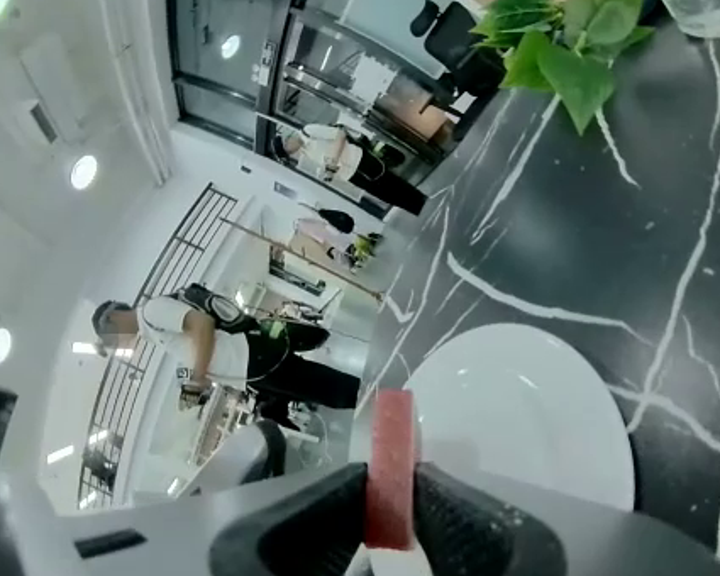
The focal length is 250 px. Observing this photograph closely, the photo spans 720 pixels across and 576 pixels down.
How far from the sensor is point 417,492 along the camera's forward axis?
0.256ft

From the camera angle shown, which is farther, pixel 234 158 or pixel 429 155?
pixel 234 158

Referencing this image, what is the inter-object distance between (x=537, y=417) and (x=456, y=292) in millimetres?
121

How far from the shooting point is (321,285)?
4809 millimetres

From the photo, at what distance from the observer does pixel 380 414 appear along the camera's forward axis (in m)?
0.096

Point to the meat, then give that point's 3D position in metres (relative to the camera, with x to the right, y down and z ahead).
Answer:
(390, 459), at (0.011, 0.067, 0.085)

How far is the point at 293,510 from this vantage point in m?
0.054

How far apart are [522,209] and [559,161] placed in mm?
43

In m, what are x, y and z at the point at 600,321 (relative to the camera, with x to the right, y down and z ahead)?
(0.092, 0.009, 0.074)

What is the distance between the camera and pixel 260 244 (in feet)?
15.632

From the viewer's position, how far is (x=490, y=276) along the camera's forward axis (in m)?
0.156

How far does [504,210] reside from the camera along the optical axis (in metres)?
0.178

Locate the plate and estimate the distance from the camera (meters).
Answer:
(549, 417), 0.068 meters

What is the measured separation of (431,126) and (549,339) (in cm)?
371.9

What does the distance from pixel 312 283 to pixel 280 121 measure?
2.722m

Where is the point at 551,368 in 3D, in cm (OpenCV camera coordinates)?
(7.1, 2.8, 7.7)

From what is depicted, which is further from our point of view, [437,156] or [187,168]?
[187,168]

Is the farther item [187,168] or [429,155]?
[187,168]

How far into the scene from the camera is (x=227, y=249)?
4445mm
